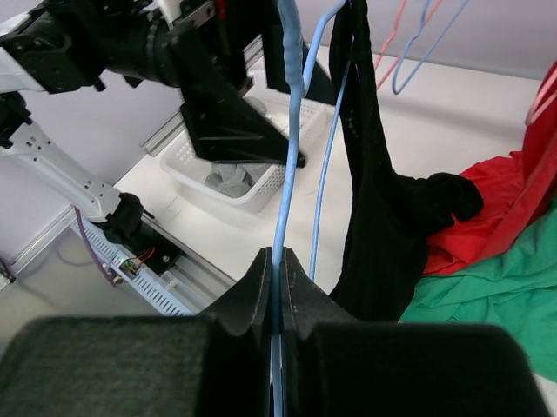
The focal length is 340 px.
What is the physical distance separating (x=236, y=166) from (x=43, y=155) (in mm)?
328

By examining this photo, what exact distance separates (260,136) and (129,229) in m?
0.488

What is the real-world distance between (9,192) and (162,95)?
17.41 inches

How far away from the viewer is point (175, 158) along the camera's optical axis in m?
0.752

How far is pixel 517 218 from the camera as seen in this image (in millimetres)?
400

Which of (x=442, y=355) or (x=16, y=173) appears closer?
(x=442, y=355)

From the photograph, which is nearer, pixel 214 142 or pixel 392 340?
pixel 392 340

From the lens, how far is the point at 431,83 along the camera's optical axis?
0.798m

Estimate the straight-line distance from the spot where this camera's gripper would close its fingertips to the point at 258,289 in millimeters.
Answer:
56

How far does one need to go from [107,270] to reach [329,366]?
0.804 metres

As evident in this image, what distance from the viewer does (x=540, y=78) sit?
0.735 m

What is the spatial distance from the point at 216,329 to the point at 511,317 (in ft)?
1.836

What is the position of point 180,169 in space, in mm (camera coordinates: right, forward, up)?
(-223, 765, 98)

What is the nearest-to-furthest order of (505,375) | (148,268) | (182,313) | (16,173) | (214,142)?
(505,375), (214,142), (182,313), (148,268), (16,173)

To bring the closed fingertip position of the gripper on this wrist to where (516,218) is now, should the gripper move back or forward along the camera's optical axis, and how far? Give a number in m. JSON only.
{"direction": "forward", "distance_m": 0.251}

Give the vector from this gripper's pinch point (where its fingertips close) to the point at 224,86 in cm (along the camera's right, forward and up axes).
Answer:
(-3.5, 7.6, 10.2)

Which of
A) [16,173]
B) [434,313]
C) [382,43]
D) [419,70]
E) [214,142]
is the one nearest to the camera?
[214,142]

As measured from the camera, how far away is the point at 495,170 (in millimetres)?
606

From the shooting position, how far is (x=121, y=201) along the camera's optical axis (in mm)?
627

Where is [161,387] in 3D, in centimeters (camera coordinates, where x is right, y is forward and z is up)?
(-1.0, 3.0, -1.6)

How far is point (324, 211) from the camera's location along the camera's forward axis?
2.216 feet

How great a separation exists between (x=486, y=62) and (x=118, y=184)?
95.7 centimetres

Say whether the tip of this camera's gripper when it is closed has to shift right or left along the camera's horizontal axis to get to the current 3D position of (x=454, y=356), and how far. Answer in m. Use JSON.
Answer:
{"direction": "right", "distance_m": 0.018}

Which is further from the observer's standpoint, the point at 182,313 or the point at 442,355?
the point at 182,313

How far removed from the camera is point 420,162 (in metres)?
0.680

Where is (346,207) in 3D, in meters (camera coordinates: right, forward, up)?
(0.132, 0.667, 0.011)

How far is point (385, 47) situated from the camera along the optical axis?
2.868ft
